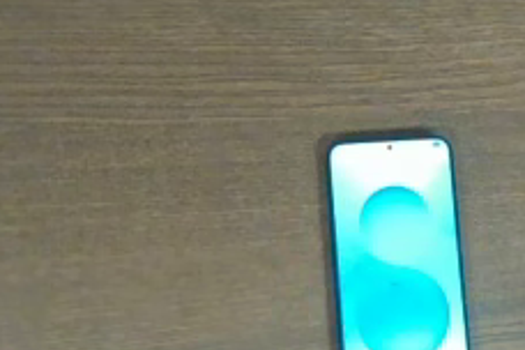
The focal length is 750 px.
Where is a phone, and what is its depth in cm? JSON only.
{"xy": [394, 187], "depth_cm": 44.2}
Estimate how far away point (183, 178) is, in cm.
43.2
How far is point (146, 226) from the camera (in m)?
0.425
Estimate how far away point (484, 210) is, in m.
0.458
